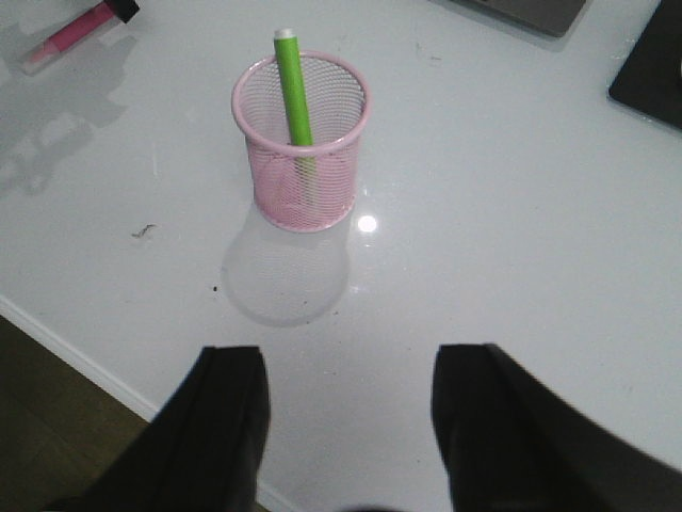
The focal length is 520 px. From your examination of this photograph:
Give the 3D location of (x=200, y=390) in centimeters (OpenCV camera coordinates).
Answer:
(-2.5, 2.7, 9.7)

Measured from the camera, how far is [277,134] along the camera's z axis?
40.1cm

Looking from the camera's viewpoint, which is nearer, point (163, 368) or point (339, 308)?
point (163, 368)

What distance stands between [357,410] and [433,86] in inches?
11.83

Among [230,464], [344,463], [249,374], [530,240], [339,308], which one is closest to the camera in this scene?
[230,464]

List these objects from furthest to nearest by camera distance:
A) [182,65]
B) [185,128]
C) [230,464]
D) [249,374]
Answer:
1. [182,65]
2. [185,128]
3. [249,374]
4. [230,464]

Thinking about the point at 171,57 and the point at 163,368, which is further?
the point at 171,57

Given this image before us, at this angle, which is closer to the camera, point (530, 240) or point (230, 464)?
point (230, 464)

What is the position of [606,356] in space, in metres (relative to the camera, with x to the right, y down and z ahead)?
(0.182, 0.076, 0.358)

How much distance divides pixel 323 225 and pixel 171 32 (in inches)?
10.52

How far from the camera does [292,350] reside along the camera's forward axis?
35.3cm

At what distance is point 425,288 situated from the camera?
1.245ft

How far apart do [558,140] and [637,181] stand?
0.232 feet

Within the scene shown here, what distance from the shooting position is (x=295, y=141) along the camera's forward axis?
0.368 meters

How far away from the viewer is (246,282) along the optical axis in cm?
37.8

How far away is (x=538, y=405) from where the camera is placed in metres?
0.088

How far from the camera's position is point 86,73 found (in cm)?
47.9

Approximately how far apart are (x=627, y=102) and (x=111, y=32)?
484 mm

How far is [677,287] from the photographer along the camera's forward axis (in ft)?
1.265

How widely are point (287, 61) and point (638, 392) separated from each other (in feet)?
1.028

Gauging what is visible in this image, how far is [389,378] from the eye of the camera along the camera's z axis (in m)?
0.345

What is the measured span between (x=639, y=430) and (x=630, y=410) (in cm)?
1.3

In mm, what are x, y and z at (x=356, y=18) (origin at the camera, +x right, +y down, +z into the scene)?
(19, -225, 529)
